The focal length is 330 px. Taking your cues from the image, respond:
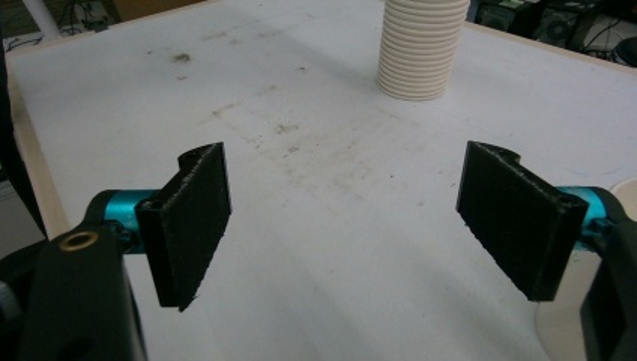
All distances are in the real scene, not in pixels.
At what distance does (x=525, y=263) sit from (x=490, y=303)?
0.117 metres

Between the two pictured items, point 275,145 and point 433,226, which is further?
point 275,145

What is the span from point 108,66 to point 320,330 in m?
0.402

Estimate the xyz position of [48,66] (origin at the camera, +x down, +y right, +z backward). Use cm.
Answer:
(-13.9, -33.1, -39.8)

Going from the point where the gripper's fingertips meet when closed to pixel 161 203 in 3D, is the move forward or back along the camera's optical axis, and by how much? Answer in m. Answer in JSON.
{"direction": "back", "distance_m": 0.041}

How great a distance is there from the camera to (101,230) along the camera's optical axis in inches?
2.67

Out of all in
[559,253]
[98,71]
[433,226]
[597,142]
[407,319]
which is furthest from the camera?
[98,71]

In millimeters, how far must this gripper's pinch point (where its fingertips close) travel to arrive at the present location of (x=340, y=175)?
137

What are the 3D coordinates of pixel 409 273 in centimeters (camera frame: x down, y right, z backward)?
(5.4, 5.3, -18.9)

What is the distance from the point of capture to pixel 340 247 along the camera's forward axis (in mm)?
203

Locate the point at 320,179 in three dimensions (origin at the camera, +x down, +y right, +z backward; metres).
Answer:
(0.000, 0.002, -0.245)

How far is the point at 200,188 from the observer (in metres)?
0.088

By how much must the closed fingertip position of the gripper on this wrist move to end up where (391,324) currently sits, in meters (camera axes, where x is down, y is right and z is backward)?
(0.068, 0.029, -0.057)

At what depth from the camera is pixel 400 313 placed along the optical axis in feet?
0.567

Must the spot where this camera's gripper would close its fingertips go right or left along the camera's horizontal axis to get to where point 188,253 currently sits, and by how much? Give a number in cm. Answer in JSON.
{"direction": "left", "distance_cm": 4.0}

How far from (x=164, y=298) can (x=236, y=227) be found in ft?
0.469

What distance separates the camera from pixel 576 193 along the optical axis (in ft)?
0.258

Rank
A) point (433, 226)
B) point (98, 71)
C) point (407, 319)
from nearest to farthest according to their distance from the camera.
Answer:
1. point (407, 319)
2. point (433, 226)
3. point (98, 71)

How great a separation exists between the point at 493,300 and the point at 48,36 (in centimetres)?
232.5

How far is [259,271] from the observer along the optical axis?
7.58 inches

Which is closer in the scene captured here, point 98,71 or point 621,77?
point 621,77

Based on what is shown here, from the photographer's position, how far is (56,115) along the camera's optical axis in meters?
0.322

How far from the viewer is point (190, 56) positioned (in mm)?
407

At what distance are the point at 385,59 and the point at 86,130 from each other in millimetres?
289

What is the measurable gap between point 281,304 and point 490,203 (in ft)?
0.414

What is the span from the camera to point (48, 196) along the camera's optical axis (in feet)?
0.797

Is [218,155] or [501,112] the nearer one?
[218,155]
